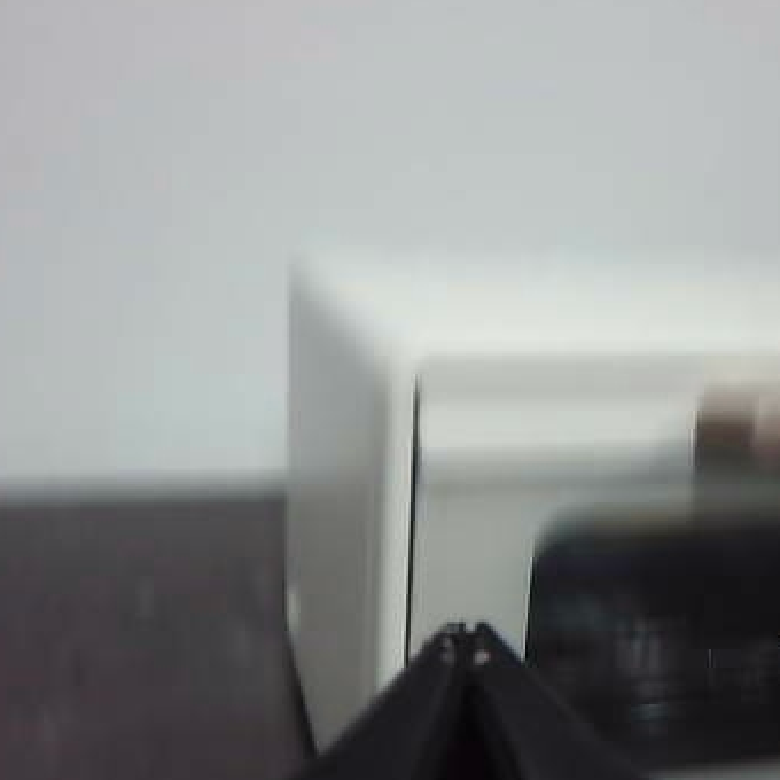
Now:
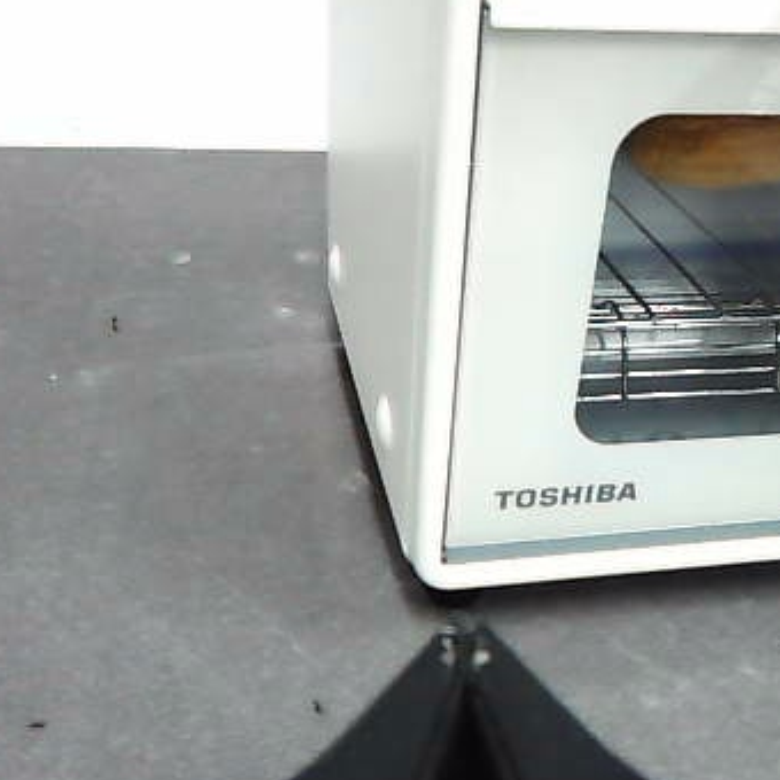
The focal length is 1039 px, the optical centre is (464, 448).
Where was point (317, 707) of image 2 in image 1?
out of view
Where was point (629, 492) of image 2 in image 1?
out of view
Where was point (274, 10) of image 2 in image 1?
[244, 359]
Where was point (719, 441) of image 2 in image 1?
out of view
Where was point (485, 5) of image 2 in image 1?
[419, 448]
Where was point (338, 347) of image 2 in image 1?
[293, 687]
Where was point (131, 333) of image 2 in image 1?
[95, 675]
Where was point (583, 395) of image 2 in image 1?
hidden
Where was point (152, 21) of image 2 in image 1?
[132, 371]
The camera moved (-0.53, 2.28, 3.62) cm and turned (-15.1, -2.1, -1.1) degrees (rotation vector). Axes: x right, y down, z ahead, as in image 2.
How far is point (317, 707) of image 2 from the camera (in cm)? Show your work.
Same point in image 1: out of view, so can't triangulate
Estimated depth: about 28.5 cm
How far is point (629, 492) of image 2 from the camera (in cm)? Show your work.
Same point in image 1: out of view, so can't triangulate
Estimated depth: about 29.2 cm
